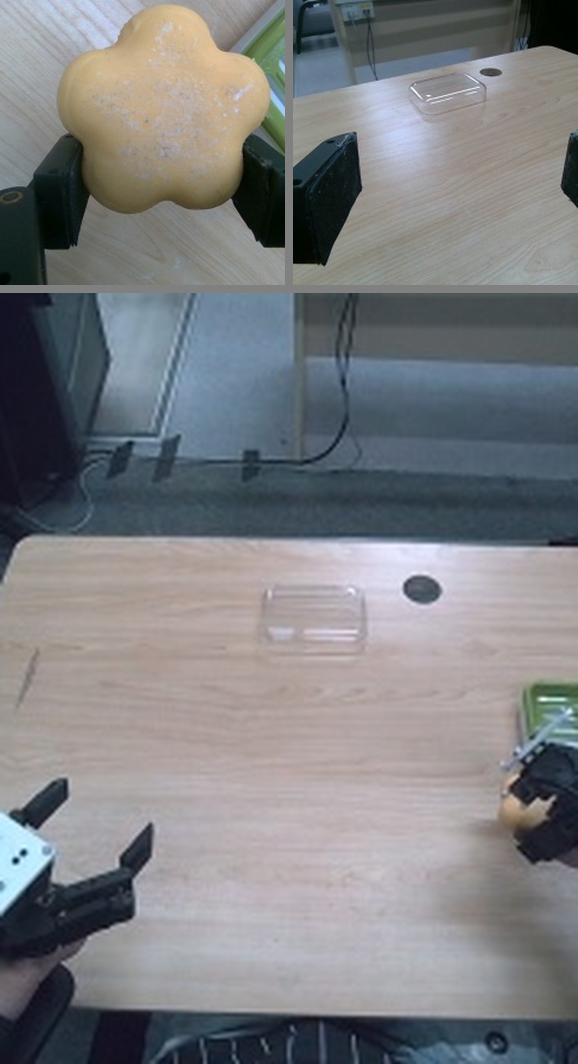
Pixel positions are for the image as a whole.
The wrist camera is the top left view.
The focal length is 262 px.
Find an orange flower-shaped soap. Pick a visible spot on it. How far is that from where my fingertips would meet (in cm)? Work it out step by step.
Where the fingertips would meet: at (163, 155), depth ≈ 11.2 cm
Orange flower-shaped soap: at (161, 110), depth ≈ 7.4 cm
Forward = object depth − fingertip depth = 7.4 − 11.2 = -3.8 cm
Right of the fingertips ≈ -0.3 cm
Down from the fingertips ≈ -1.5 cm
Total distance = √(forward² + right² + down²) = √((-3.8)² + (-0.3)² + (-1.5)²) = 4.1 cm
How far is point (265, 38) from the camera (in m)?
0.144
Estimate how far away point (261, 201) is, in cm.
7.5
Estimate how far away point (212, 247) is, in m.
0.171
